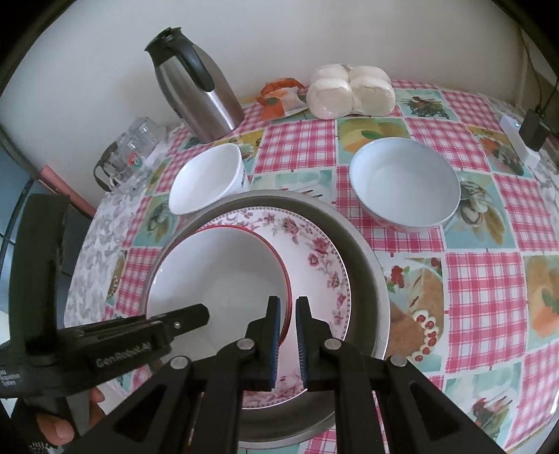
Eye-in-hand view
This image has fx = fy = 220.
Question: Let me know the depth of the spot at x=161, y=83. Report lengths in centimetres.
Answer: 27.5

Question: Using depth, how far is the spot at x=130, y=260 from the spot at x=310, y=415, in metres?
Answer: 0.384

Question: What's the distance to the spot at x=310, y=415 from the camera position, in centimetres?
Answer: 11.9

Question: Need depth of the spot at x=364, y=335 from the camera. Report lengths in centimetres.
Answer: 13.4

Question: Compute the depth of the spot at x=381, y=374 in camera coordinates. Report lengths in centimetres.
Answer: 6.1

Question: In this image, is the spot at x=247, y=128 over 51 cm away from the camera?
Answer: Nope

